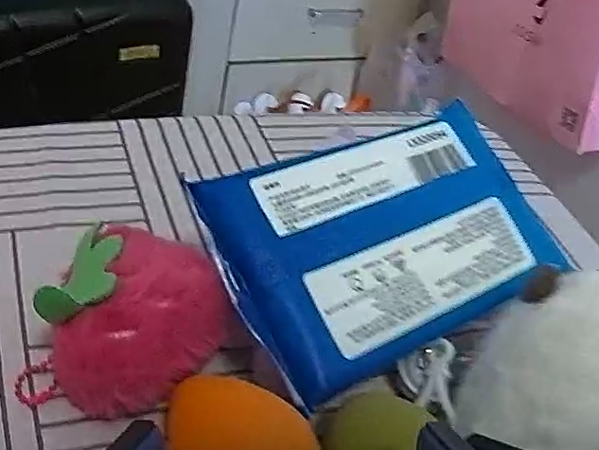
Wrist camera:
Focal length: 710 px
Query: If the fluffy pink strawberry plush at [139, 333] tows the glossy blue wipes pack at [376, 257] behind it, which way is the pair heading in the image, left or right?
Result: Left.
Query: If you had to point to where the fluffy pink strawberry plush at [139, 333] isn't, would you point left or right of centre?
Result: Right.
